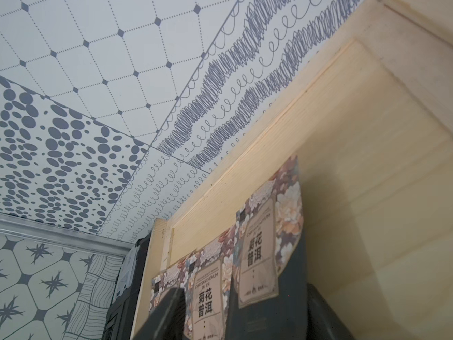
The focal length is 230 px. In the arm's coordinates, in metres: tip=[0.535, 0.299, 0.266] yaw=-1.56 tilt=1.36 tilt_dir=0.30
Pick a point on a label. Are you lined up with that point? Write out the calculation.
Label: at (208, 333)
Spot straight below the gripper: (267, 304)
Offset right in the picture ≈ -0.068 m
Offset up in the picture ≈ 0.000 m
Picture right, in the arm's axes = (cos(yaw), sin(yaw)) = (cos(-1.56), sin(-1.56)) = (0.011, -1.000)
Picture up, in the arm's axes = (-sin(yaw), cos(yaw)) = (1.000, 0.011)
Move = offset right × picture right + offset up × picture up = -0.068 × (0.011, -1.000) + 0.000 × (1.000, 0.011) = (-0.001, 0.068) m
Target = tip + move = (0.535, 0.299) + (-0.001, 0.068) = (0.534, 0.367) m
Length of the move = √((-0.001)² + 0.068²) = 0.068 m
Lined up (within 0.02 m)? 0.068 ≥ 0.02, so no
